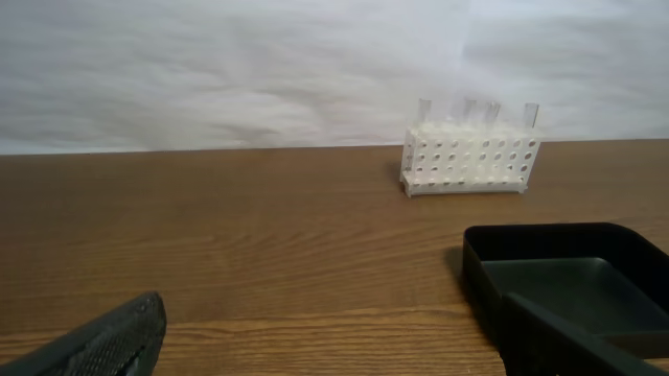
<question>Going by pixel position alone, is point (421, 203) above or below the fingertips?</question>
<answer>above</answer>
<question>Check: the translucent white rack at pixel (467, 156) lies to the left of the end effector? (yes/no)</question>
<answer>no</answer>
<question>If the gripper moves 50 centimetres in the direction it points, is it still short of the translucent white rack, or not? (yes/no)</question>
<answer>no</answer>
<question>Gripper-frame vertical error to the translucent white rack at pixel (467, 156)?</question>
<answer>down 8.7 centimetres</answer>
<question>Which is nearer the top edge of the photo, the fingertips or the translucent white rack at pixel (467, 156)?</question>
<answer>the translucent white rack at pixel (467, 156)</answer>
